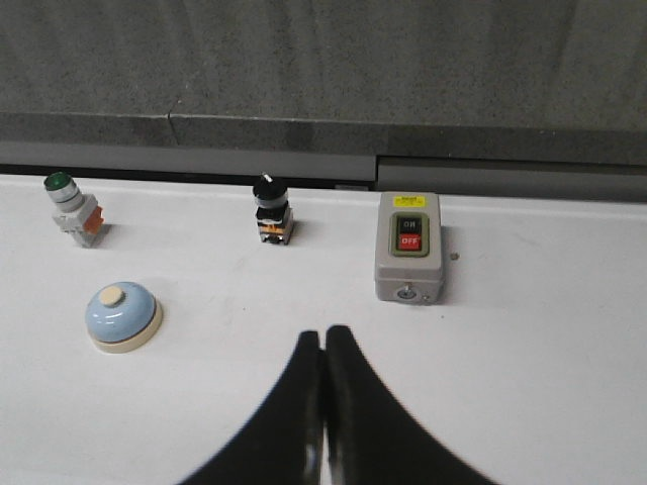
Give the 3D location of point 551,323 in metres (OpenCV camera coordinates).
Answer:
(0.200, 0.080, 0.434)

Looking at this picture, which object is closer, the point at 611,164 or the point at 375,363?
the point at 375,363

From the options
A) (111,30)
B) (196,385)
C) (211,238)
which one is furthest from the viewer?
(111,30)

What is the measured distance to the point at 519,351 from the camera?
41.7 cm

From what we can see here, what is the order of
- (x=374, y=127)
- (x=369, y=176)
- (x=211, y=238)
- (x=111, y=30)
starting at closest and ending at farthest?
(x=374, y=127)
(x=211, y=238)
(x=369, y=176)
(x=111, y=30)

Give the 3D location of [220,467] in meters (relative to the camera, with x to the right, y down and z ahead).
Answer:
(-0.013, 0.030, 0.064)

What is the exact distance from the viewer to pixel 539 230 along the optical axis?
20.10 inches

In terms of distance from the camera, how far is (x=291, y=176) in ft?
1.929

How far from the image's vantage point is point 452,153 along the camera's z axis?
1.661ft

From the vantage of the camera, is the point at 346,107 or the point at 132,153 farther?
the point at 132,153

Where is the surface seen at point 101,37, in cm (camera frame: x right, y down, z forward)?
(-29.9, -26.4, 68.7)

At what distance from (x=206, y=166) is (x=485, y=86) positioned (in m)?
0.327

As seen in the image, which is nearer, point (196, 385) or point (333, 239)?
point (196, 385)

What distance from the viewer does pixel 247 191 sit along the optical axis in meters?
0.587

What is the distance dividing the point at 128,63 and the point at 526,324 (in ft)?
1.789

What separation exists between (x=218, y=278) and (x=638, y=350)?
1.228 feet

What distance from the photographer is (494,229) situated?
0.516 metres

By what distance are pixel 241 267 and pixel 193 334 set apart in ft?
0.280

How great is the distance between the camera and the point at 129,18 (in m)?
0.730

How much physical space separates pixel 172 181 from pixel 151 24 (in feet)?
0.824

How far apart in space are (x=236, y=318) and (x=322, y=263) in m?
0.102

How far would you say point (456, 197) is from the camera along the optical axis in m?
0.554

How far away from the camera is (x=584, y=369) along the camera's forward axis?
402 millimetres
